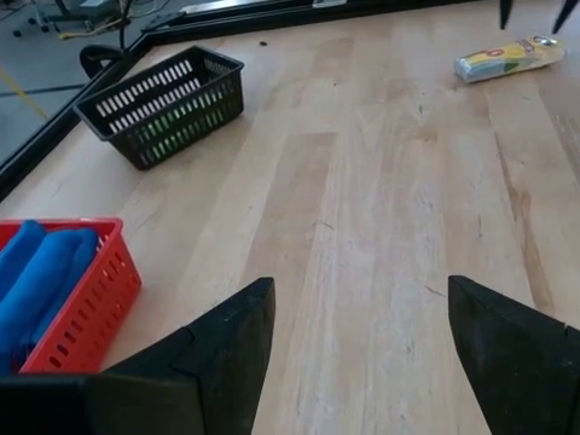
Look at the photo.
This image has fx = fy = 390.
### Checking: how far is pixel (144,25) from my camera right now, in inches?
About 27.2in

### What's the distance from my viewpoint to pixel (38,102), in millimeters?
About 3043mm

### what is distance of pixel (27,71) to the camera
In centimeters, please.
About 356.2cm

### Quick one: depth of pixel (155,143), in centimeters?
About 39.1cm

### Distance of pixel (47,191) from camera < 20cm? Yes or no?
No

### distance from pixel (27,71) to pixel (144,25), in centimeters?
About 362.3cm

